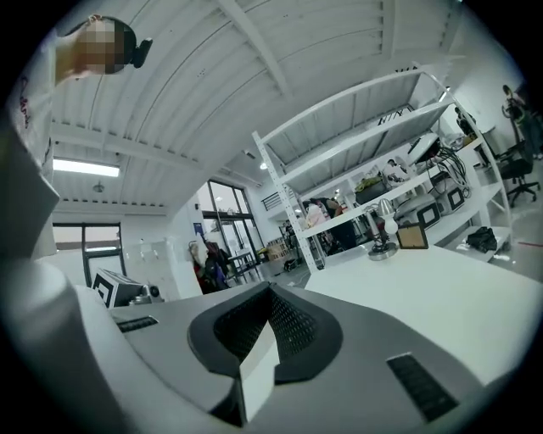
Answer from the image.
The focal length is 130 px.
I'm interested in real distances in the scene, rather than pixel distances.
How far off is pixel (295, 269) from pixel (222, 152)? Tell me briefly.
Roughly 2.71 m in a straight line.
depth of pixel (177, 175)
Answer in a sentence.
I'd estimate 2.14 m.
Pixel (295, 269) is how far from the camera? Tell me briefly.
Looks like 2.63 m.
Give me the range from the camera to pixel (222, 152). Answer in a sentence.
It's roughly 1.99 m from the lens.
